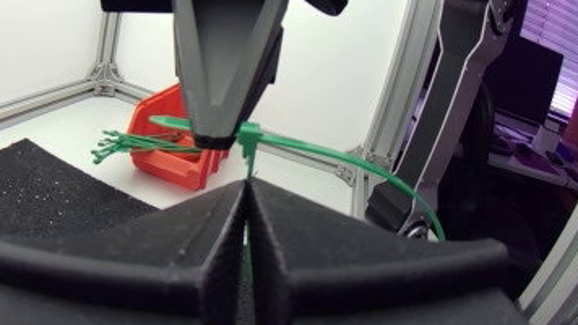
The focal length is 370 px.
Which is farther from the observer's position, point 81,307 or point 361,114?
point 361,114

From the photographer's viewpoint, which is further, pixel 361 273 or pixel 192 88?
pixel 192 88

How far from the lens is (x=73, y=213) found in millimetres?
451

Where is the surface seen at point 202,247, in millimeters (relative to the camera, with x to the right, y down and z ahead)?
(-13, 13, 53)

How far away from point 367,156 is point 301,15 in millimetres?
346

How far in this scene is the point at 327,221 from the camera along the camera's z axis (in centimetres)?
6.9

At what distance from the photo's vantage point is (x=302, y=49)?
2.590ft

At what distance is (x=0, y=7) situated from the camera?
1.603 ft

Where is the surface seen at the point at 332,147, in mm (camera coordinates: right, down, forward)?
(101, -35, 865)

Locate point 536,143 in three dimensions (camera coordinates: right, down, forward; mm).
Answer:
(1299, -27, 1620)

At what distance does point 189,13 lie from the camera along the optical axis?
0.111m

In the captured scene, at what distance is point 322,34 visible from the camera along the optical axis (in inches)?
30.27

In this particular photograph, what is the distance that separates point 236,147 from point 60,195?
1.418 ft

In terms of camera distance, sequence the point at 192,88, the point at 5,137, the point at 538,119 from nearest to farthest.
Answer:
the point at 192,88
the point at 5,137
the point at 538,119

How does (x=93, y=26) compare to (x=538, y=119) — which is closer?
(x=93, y=26)

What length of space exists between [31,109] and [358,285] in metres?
0.825

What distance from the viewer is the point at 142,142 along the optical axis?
56.7cm

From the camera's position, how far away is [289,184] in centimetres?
74.9

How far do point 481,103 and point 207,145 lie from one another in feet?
2.950

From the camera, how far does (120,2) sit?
0.164m

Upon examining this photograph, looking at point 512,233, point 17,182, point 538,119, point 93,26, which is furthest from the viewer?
point 538,119

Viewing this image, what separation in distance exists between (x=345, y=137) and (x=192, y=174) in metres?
0.400

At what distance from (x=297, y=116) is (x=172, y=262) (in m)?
0.817
